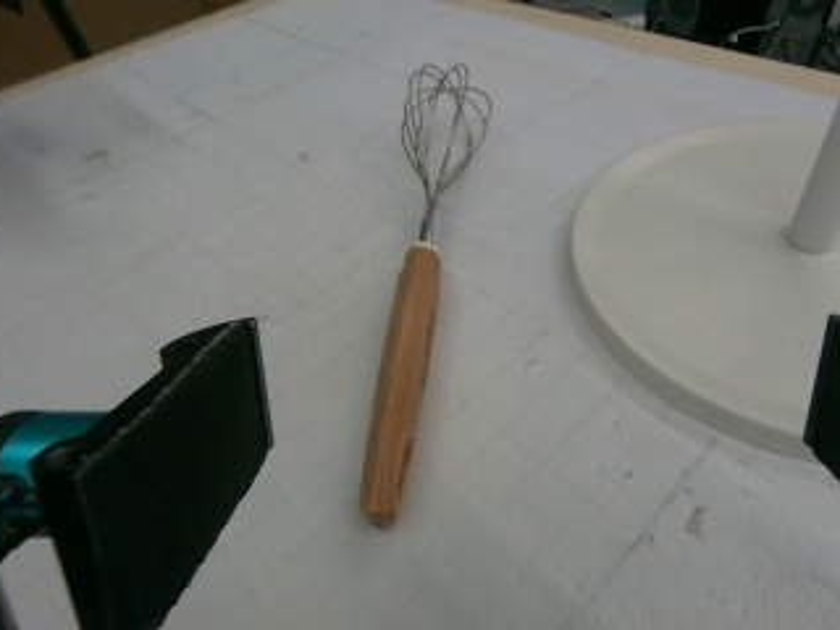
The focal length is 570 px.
Would a depth camera at this viewpoint give the whisk a lesser depth reading than the handle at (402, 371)?
No
If someone wrongly assumed the whisk and the handle were equally far from the camera, would they underestimate or overestimate how big the whisk is compared with the handle?
Underestimate
